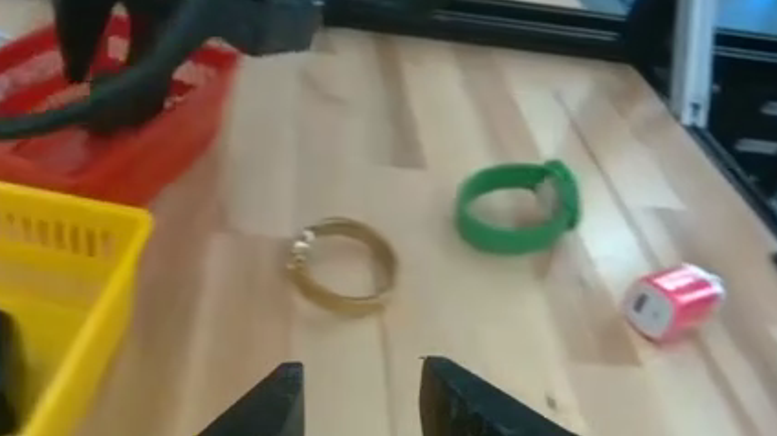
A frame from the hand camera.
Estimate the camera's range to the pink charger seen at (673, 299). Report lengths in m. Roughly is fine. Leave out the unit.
0.29
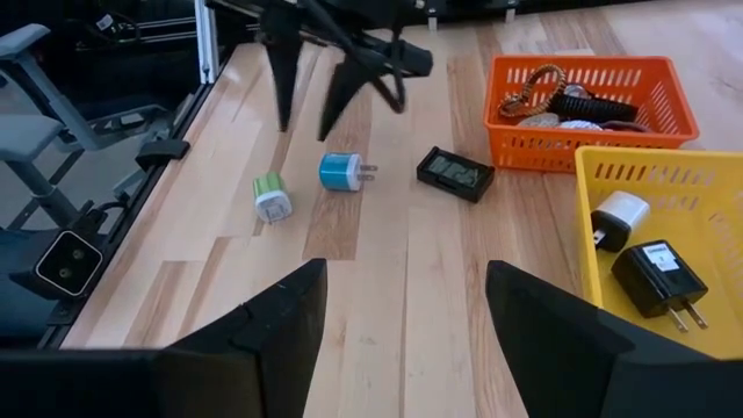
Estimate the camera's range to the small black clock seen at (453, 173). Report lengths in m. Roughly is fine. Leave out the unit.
0.34
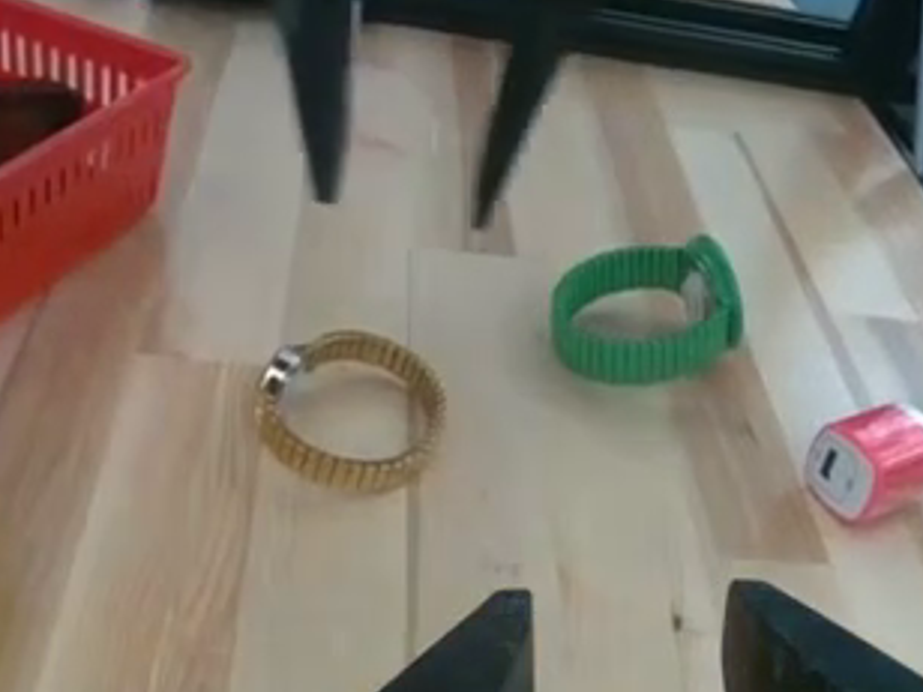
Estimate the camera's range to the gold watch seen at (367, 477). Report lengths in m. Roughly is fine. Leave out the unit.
0.29
